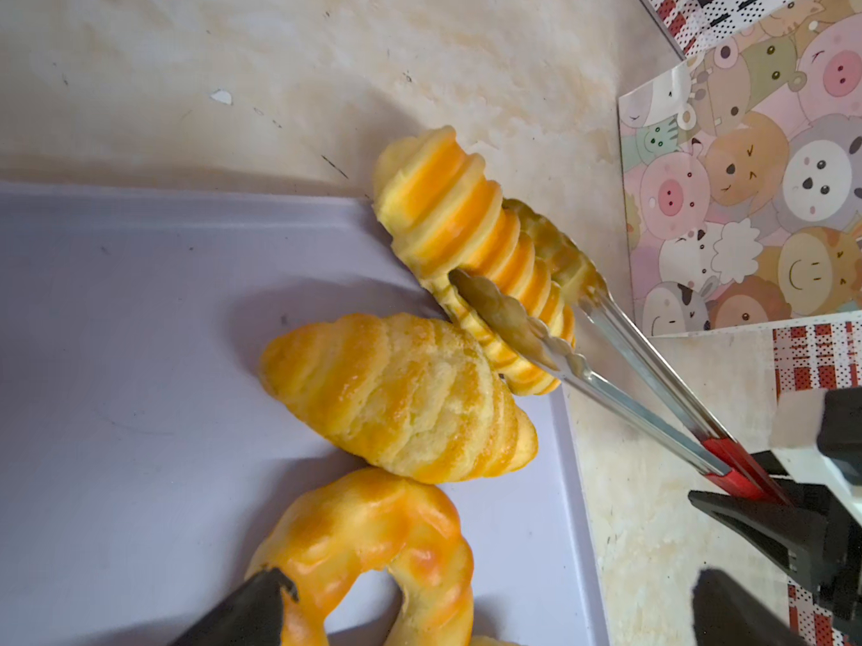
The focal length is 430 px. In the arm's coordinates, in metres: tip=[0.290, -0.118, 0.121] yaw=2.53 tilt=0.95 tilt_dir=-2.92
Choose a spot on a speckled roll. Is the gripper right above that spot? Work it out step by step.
Speckled roll: pixel (397, 396)
Going straight down, the gripper lands at: (322, 537)
Offset right in the image ≈ 0.020 m
Offset up in the image ≈ 0.047 m
Image right, in the arm's axes = (cos(yaw), sin(yaw)) = (cos(2.53), sin(2.53)) = (-0.819, 0.574)
Image up, in the arm's axes = (-sin(yaw), cos(yaw)) = (-0.574, -0.819)
Move = offset right × image right + offset up × image up = 0.020 × (-0.819, 0.574) + 0.047 × (-0.574, -0.819) = (-0.043, -0.027) m
Goal = tip + move = (0.290, -0.118) + (-0.043, -0.027) = (0.247, -0.145) m
Length of the move = √((-0.043)² + (-0.027)²) = 0.051 m
Lined up (within 0.02 m)? 0.051 ≥ 0.02, so no
